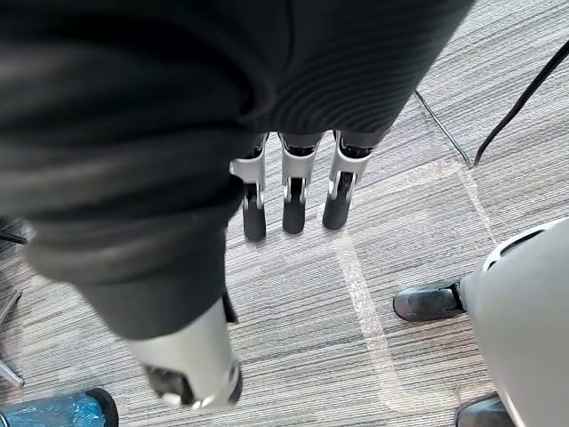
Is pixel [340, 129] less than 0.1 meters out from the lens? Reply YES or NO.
YES
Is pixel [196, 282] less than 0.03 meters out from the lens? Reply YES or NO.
NO
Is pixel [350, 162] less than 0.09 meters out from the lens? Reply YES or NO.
NO
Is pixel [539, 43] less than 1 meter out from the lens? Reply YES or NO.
YES
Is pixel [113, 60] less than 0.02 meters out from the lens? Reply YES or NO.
NO
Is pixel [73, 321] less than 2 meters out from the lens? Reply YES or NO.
YES
